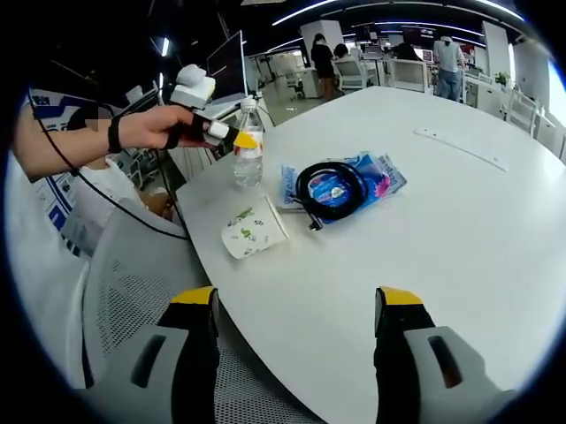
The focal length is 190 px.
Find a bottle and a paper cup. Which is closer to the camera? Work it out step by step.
Bottle: at (248, 167), depth: about 33.3 cm
Paper cup: at (256, 229), depth: about 23.2 cm
Comparison: 23.2 < 33.3
Closer to the camera: paper cup
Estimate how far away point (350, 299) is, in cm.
18.2
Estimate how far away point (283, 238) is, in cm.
23.7
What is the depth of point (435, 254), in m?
0.18
